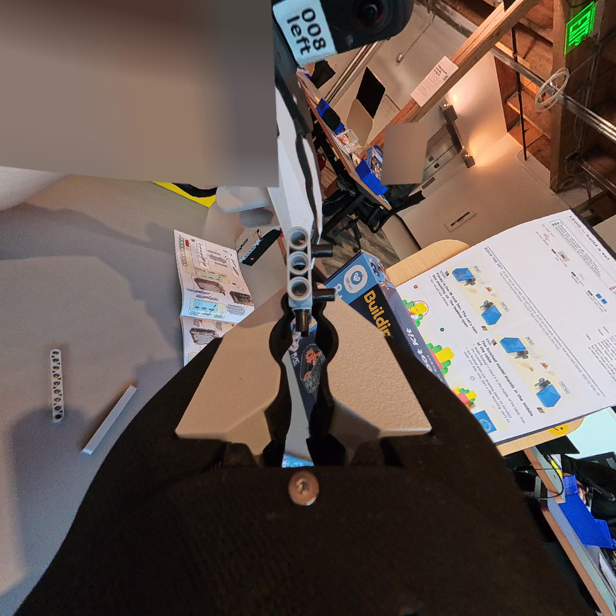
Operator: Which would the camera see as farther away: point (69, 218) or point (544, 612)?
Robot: point (69, 218)
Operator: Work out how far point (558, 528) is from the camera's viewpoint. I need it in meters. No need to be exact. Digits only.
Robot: 1.10
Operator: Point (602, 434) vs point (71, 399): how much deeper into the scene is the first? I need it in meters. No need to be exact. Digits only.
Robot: 2.77
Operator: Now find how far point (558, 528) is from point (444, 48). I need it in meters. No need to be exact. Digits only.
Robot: 7.02
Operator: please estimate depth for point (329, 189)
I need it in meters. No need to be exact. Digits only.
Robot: 3.72
